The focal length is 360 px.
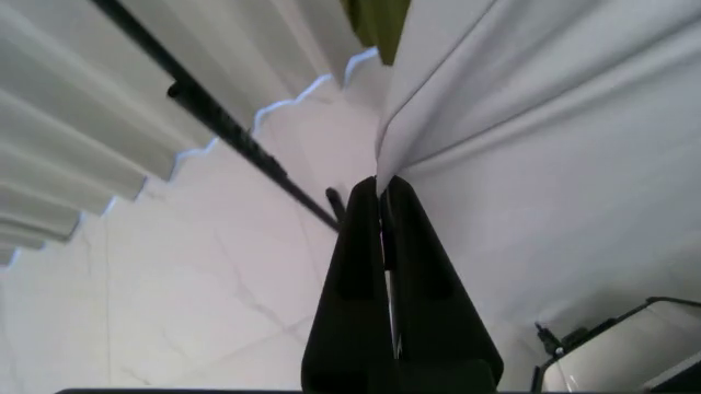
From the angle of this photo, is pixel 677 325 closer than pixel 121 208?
Yes

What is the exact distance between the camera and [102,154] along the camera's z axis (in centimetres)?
129.5

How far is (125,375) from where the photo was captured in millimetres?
1191

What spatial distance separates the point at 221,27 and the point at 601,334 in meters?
1.249

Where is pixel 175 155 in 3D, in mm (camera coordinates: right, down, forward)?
(-736, -188, 1500)

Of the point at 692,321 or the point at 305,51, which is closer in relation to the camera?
the point at 692,321

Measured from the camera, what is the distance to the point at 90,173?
4.311 ft

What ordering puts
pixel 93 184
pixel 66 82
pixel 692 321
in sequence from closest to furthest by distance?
pixel 692 321
pixel 66 82
pixel 93 184

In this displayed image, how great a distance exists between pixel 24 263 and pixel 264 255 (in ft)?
3.970

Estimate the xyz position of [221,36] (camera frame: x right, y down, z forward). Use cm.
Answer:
(-40.7, -52.5, 112.6)

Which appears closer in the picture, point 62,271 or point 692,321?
point 692,321

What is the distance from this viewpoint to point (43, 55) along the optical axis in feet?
3.213

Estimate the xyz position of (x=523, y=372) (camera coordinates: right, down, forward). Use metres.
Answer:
(0.417, 0.414, 0.844)

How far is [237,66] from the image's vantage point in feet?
4.089

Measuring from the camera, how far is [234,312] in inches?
45.71

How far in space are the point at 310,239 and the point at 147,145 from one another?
0.766 m

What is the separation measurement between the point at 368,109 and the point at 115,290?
1184 millimetres

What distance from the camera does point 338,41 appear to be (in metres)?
1.300

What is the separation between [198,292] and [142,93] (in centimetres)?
70.4

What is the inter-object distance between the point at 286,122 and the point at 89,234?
986mm

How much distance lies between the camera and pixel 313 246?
3.836ft

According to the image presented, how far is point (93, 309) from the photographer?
134.4 cm

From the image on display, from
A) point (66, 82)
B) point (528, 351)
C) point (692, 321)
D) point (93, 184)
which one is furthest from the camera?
point (93, 184)
